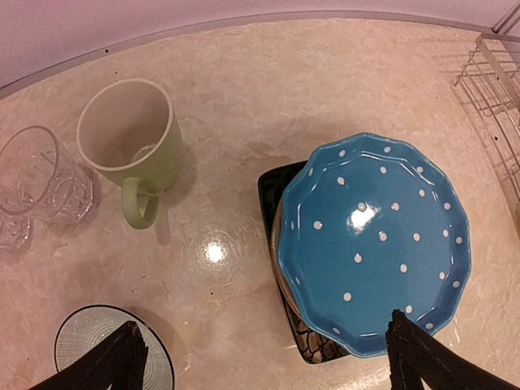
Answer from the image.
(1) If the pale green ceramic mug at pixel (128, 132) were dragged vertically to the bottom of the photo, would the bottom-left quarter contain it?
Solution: yes
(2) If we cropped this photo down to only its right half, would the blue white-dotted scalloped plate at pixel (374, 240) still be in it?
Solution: yes
